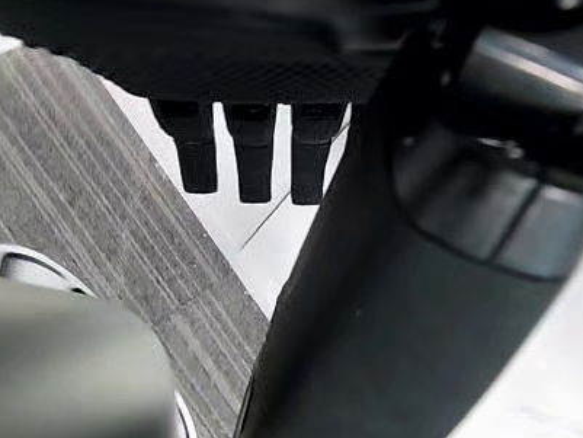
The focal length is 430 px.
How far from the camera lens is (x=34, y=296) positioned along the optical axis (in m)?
0.08

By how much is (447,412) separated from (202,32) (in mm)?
54

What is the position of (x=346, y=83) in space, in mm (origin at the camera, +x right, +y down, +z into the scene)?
(9, -22, 72)

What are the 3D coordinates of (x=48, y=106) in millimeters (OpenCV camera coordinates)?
(-365, -168, 655)

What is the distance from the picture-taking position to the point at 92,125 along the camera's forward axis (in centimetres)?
66.7

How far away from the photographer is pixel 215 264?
0.67 meters

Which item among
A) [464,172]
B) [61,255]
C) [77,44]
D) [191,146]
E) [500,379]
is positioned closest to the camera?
[464,172]

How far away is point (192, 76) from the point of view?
0.07m

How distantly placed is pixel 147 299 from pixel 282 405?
61.3cm

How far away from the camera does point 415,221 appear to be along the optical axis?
1.61 inches

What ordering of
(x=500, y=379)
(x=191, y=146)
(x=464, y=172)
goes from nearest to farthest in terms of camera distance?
(x=464, y=172) < (x=191, y=146) < (x=500, y=379)

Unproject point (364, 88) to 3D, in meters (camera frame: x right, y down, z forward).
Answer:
(0.012, -0.022, 0.074)

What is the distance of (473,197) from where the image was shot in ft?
0.13

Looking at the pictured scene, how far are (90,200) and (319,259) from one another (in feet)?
2.18

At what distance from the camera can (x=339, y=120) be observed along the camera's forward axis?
0.382 ft

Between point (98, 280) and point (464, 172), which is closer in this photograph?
point (464, 172)

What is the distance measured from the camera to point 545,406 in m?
0.22

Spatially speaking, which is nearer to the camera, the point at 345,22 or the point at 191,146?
the point at 345,22

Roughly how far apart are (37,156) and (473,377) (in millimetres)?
714

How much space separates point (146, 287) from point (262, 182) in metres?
0.51

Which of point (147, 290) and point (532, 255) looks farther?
point (147, 290)

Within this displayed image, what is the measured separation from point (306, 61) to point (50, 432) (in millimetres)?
66

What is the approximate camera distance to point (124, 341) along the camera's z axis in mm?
85
